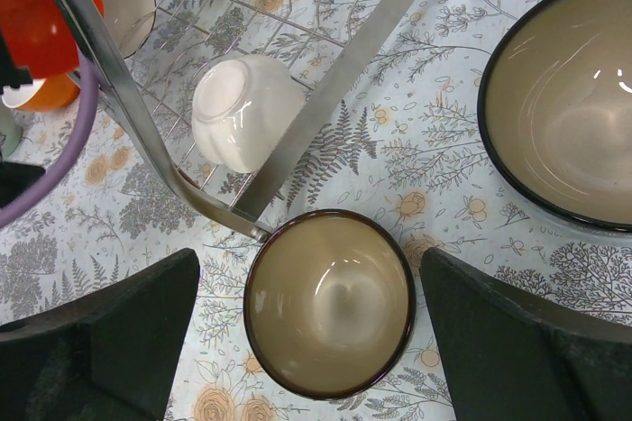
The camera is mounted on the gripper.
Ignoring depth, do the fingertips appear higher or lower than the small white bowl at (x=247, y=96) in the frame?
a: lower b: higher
a
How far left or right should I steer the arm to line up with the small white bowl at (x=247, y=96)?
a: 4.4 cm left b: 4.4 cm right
a
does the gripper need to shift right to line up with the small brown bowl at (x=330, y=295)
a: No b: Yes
b
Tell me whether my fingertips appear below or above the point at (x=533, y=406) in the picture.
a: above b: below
a
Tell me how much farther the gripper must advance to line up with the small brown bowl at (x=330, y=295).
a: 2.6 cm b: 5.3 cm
b
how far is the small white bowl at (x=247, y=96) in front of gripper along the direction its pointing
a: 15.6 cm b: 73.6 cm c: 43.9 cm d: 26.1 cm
a
